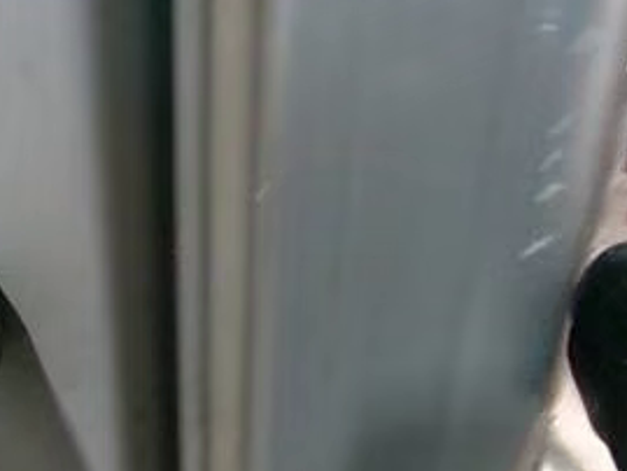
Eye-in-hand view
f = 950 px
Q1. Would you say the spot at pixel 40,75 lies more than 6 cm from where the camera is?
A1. yes

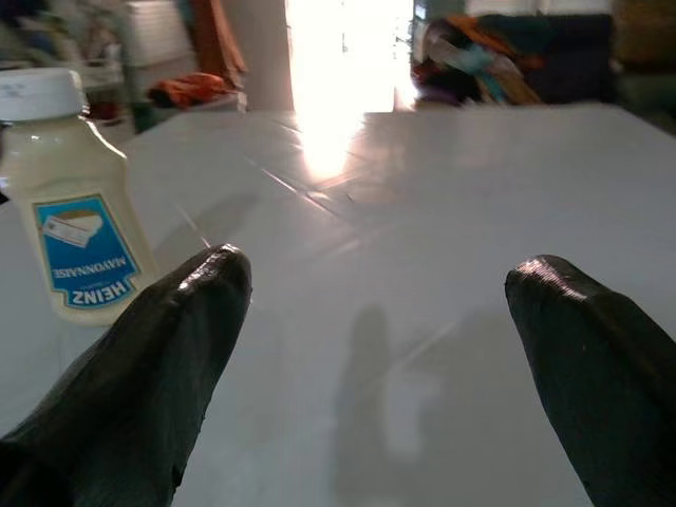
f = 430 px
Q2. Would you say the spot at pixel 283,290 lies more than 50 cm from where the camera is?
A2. no

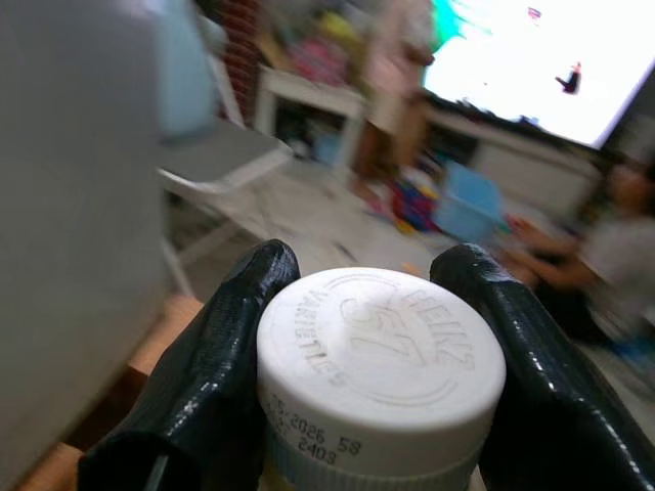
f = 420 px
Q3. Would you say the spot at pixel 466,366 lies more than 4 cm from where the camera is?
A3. yes

